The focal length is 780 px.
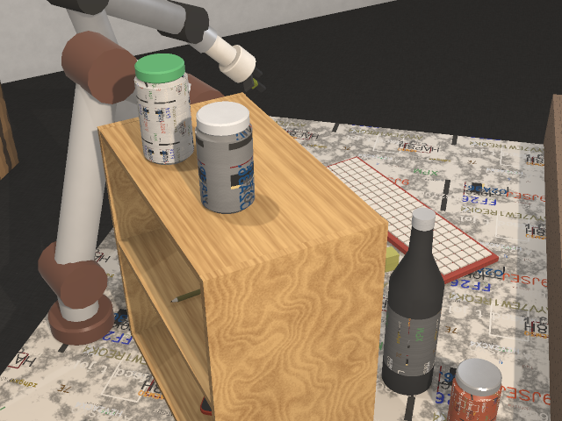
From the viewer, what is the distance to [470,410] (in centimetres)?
106.2

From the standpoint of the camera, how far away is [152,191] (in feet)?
3.05

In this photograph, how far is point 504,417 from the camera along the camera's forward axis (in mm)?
1136

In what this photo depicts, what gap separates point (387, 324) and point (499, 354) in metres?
0.23

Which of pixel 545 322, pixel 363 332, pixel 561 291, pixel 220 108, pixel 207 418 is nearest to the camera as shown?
pixel 220 108

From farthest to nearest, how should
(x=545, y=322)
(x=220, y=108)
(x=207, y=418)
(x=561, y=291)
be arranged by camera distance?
(x=545, y=322) → (x=561, y=291) → (x=207, y=418) → (x=220, y=108)

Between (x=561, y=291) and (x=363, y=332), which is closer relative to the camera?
(x=363, y=332)

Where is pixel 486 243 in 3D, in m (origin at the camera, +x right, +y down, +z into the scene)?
(0.385, 0.062, 1.485)

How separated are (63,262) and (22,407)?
0.23 meters

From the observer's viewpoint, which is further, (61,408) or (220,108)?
(61,408)

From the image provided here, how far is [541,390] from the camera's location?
117.7 cm

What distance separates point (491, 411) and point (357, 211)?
37.8cm

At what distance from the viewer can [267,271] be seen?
0.82 meters

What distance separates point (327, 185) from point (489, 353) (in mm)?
484

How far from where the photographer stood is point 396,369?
45.32 inches

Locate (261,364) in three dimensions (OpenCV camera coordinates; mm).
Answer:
(-22, 175, 889)

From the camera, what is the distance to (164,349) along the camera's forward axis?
1242 millimetres

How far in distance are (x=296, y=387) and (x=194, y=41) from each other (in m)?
0.81

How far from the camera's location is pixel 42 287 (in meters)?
2.40

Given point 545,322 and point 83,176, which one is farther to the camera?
point 545,322

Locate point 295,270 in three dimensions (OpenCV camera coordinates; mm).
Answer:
(16, 65, 840)

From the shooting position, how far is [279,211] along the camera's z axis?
89.0cm

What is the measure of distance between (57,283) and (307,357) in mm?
470
